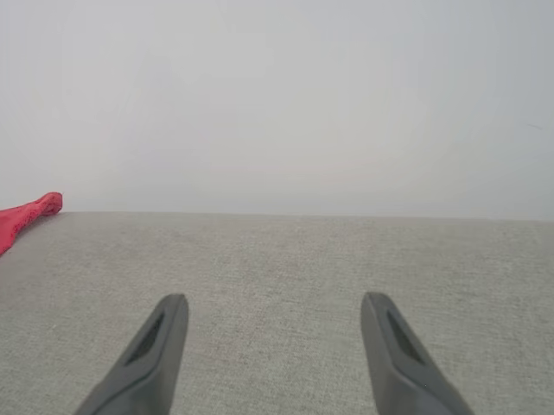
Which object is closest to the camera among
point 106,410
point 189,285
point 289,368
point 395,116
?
point 106,410

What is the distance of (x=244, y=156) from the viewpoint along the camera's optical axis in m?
0.532

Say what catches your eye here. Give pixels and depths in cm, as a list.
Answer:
- plain pale wall (266,52): 46.1 cm

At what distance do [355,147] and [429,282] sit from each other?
9.80 inches

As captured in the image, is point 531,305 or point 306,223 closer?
point 531,305

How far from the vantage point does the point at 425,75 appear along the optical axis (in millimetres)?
430

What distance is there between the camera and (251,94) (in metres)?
0.489

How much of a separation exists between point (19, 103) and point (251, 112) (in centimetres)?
34.1

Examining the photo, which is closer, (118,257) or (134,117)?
(118,257)

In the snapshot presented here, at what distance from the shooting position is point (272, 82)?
47.6cm

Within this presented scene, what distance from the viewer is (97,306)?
0.292 m

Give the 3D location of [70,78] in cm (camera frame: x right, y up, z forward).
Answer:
(-26.4, 16.4, 54.6)

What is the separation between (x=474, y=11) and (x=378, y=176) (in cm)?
18.2

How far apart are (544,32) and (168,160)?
0.429 meters

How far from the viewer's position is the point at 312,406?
0.196m

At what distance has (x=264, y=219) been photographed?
14.86 inches

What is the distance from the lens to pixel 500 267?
0.871 ft

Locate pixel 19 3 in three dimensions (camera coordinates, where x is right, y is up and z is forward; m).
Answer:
(-0.309, 0.246, 0.510)
